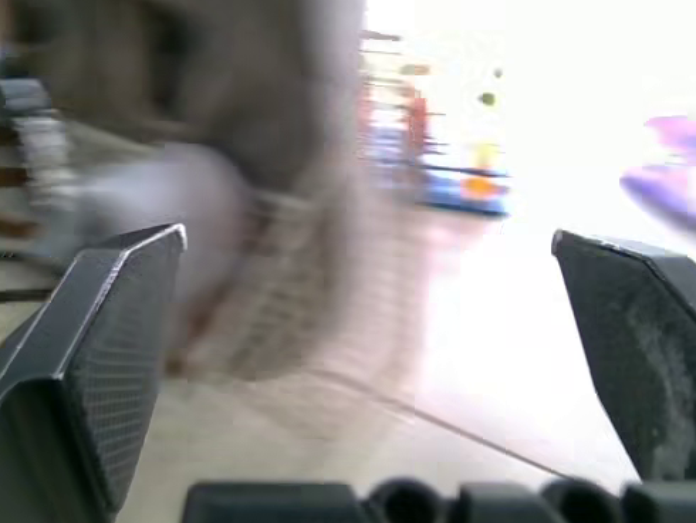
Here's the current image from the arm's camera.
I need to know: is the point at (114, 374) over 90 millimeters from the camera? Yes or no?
no

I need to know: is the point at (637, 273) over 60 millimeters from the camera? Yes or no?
yes

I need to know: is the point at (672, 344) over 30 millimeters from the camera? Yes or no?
yes

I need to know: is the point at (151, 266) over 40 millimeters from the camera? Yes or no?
yes

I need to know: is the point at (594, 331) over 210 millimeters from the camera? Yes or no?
no

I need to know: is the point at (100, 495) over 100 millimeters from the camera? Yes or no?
no

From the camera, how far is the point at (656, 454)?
74 millimeters

